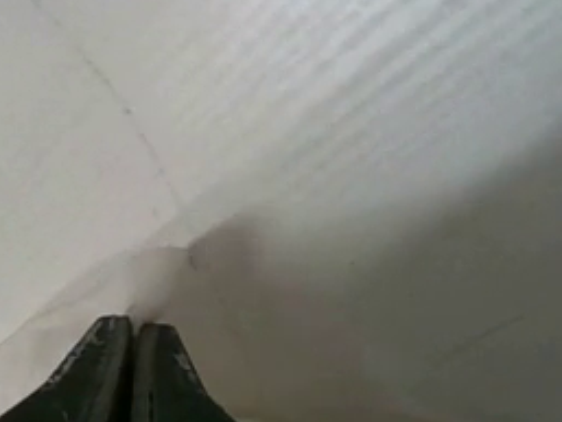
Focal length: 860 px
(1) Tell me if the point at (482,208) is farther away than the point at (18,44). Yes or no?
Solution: no
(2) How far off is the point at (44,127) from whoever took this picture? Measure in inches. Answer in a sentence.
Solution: The depth of the point at (44,127) is 7.5 inches.
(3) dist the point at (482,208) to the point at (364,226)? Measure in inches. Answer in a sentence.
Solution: The direct distance between the point at (482,208) and the point at (364,226) works out to 0.9 inches.
